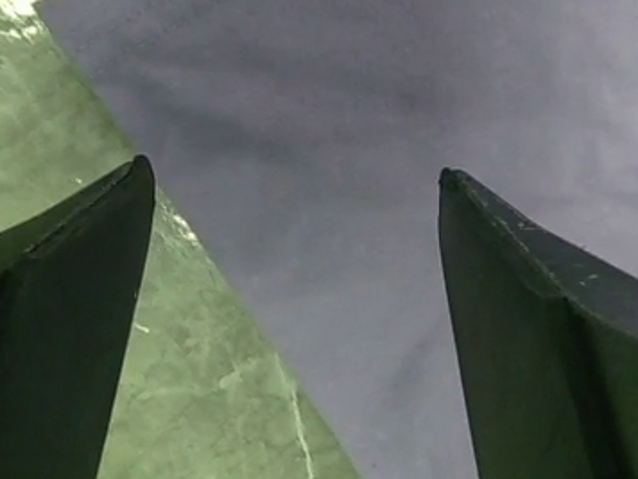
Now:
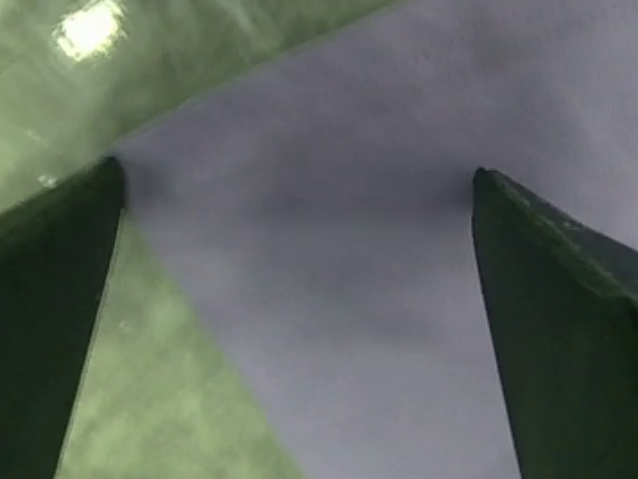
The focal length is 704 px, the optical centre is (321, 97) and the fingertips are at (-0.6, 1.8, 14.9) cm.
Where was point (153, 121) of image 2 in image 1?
out of view
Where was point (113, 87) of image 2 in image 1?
out of view
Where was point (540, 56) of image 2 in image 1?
out of view
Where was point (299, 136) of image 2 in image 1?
out of view
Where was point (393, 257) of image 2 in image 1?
[347, 105]
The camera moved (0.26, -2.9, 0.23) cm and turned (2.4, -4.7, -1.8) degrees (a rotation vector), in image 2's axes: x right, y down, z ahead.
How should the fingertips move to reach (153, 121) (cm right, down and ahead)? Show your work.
Match in image 1: out of view, so can't triangulate
Depth by eye ≈ 14.9 cm
Right of the camera = (x − centre x) × depth ÷ focal length = (153 − 321) × 14.9 ÷ 704 = -3.6 cm
Down from the camera = (y − centre y) × depth ÷ focal length = (121 − 97) × 14.9 ÷ 704 = 0.5 cm
From the fingertips = (right, down, depth) − fingertips = (-3.6, 0.5, 14.9) − (-0.6, 1.8, 14.9) = (-3.0, -1.3, 0.0) cm
Would closing now pinch that exact spot? maybe
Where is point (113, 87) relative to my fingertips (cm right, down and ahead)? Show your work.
Match in image 1: out of view, so can't triangulate
Depth by eye ≈ 14.7 cm
Right of the camera = (x − centre x) × depth ÷ focal length = (113 − 321) × 14.7 ÷ 704 = -4.3 cm
Down from the camera = (y − centre y) × depth ÷ focal length = (87 − 97) × 14.7 ÷ 704 = -0.2 cm
From the fingertips = (right, down, depth) − fingertips = (-4.3, -0.2, 14.7) − (-0.6, 1.8, 14.9) = (-3.7, -2.0, -0.2) cm
Would closing now pinch that exact spot? maybe
